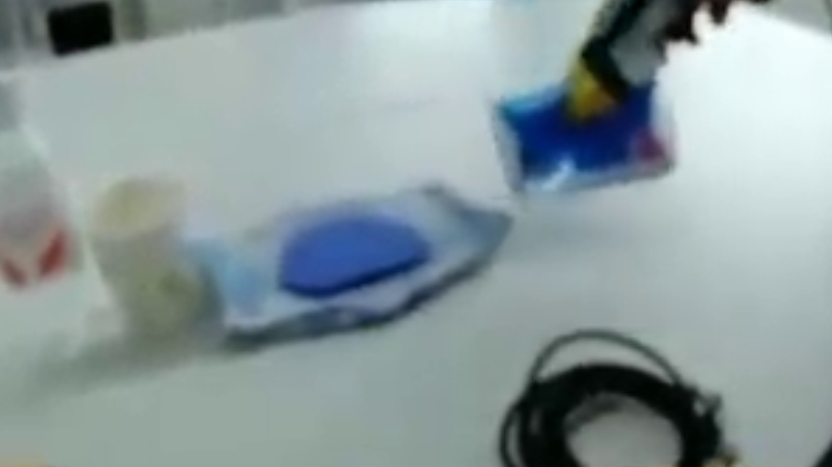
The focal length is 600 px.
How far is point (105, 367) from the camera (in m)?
0.34
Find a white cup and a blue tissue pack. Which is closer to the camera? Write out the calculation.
White cup: pixel (147, 265), depth ≈ 33.0 cm
Blue tissue pack: pixel (552, 153), depth ≈ 41.5 cm
Depths: 33.0 < 41.5
Closer: white cup
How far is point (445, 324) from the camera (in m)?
0.36
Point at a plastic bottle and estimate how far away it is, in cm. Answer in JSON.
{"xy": [21, 203], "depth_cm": 28.7}
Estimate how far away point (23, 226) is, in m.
0.29
